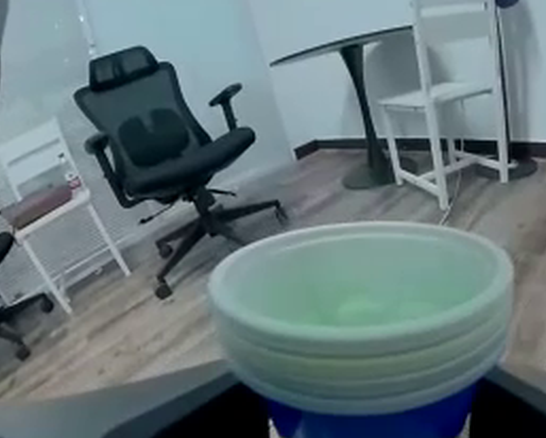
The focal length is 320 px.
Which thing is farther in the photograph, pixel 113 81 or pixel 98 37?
pixel 98 37

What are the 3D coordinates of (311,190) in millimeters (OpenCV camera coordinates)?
(214, -165, 1818)

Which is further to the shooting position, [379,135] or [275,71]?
[275,71]

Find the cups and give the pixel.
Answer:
(364,307)

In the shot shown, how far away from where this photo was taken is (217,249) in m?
1.481

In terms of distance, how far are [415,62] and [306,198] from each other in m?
0.980

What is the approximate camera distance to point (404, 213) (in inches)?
46.74

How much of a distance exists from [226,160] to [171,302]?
1.848 feet

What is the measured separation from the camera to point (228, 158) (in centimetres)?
120.0

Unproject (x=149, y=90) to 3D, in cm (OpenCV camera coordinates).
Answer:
(-66.0, -64.6, 161.6)

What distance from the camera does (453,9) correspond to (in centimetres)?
90.0

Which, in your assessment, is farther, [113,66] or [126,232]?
[126,232]

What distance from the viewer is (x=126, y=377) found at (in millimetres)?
913

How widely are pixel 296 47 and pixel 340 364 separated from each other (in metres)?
2.546

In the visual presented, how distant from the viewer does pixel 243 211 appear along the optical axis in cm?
149.5

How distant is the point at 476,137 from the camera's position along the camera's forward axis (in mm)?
1424

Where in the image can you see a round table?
(347,49)

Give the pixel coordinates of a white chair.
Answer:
[445,107]

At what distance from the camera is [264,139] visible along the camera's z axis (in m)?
2.646

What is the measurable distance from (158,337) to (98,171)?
1.328m
